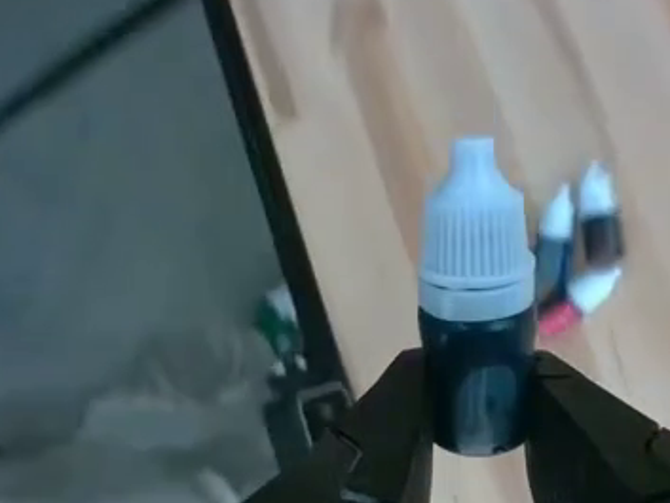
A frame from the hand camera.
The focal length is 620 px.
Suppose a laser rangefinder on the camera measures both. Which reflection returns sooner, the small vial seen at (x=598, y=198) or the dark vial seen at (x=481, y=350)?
the dark vial
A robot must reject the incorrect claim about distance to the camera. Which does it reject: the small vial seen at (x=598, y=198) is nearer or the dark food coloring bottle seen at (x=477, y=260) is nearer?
the small vial is nearer
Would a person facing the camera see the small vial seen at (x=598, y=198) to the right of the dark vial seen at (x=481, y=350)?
no
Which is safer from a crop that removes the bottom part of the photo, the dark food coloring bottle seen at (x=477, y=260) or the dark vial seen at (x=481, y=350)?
the dark food coloring bottle
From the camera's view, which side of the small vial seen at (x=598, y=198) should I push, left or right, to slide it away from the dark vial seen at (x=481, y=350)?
left
